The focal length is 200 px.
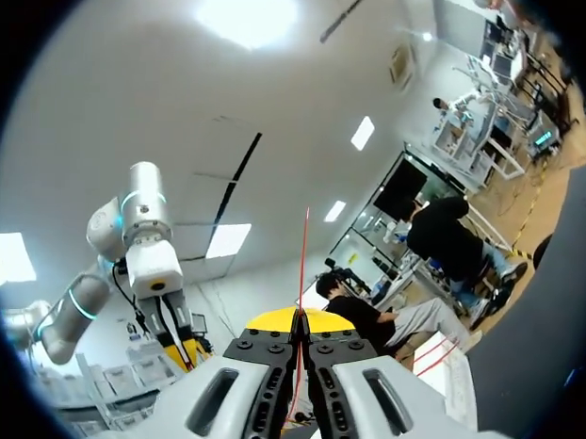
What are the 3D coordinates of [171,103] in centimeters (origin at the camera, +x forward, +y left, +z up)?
(108.9, 91.0, 86.6)

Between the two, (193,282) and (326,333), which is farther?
(193,282)

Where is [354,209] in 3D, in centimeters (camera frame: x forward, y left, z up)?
(593.1, -190.1, 31.0)

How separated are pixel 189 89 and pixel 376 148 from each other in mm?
4166

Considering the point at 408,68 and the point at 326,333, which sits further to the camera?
the point at 408,68

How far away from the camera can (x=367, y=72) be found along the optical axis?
2215 millimetres

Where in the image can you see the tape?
(303, 252)

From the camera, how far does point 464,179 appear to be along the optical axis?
10.243 feet

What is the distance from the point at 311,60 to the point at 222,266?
3120 millimetres

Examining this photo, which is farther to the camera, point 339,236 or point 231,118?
point 339,236

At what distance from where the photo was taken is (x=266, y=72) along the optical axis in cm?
142.6

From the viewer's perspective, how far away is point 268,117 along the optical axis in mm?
1826

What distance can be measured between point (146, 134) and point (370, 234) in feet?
18.34

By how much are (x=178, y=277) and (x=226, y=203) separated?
211.7 centimetres

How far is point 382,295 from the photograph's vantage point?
1722 mm

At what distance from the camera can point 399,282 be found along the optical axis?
1552 millimetres

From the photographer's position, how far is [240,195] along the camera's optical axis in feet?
7.66

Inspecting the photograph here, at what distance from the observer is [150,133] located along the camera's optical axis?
3.669 ft
